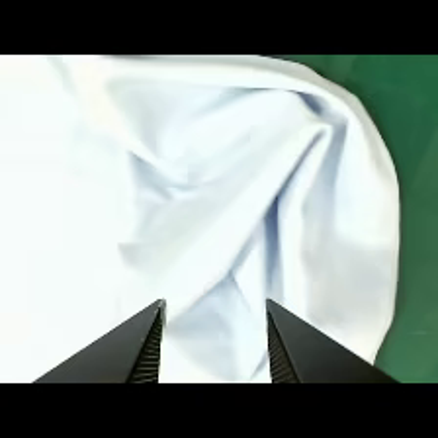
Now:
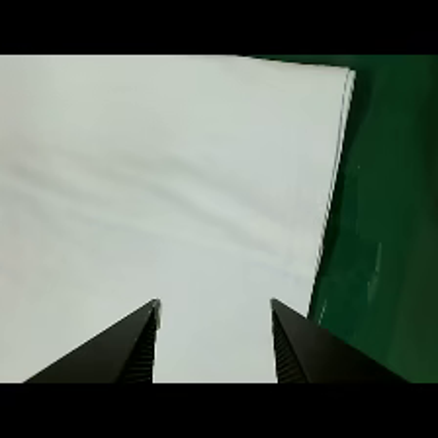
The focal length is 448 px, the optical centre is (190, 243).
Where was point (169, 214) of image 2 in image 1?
[213, 333]
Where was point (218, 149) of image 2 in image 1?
[281, 282]
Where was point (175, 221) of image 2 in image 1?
[218, 342]
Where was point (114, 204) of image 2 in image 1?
hidden
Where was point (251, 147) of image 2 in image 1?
[318, 289]
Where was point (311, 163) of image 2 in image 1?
[380, 320]
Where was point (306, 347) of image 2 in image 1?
on the gripper
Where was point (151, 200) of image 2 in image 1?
[196, 315]
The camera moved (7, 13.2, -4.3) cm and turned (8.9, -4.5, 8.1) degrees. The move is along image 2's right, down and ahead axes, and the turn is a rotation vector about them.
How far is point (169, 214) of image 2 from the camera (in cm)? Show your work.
Match in image 1: (213, 333)
Lens distortion: small
Without the rotation = (213, 333) rotated by (-8.9, 4.5, -8.1) degrees = (269, 402)
Disparity in y = 402 - 214 = 188 px
Pixels from centre = 402 - 243 = 159 px
Depth = (focal length * move down - pixels from centre * move ahead) / disparity = (448 * 13.2 - 159 * (-4.3)) / 188 = (5913.6 - (-683.7)) / 188 = 6597.3 / 188 = 35.1 cm
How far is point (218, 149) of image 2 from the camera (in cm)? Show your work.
Match in image 1: (281, 282)
Lens distortion: small
Without the rotation = (281, 282) rotated by (-8.9, 4.5, -8.1) degrees = (331, 338)
Disparity in y = 338 - 149 = 189 px
Pixels from centre = 338 - 243 = 95 px
Depth = (focal length * move down - pixels from centre * move ahead) / disparity = (448 * 13.2 - 95 * (-4.3)) / 189 = (5913.6 - (-408.5)) / 189 = 6322.1 / 189 = 33.5 cm
